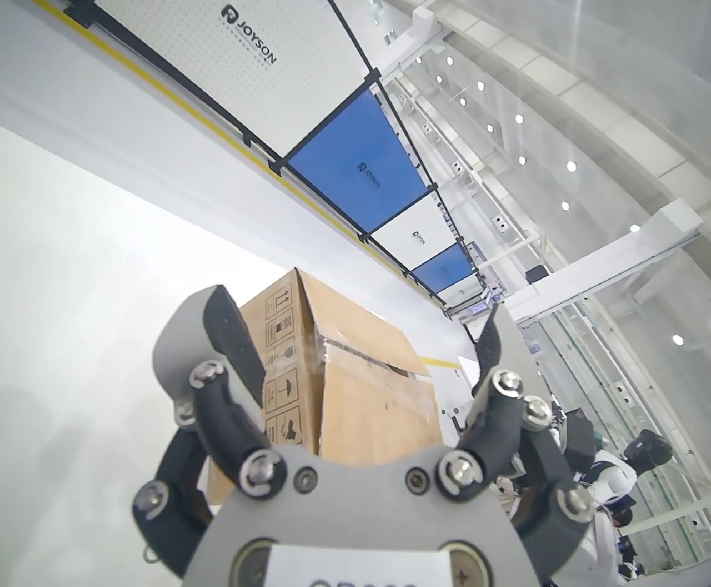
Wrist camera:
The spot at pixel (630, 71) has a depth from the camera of 5.14 m.
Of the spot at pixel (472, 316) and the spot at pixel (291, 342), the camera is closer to the spot at pixel (291, 342).
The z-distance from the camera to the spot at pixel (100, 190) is 0.34 m.
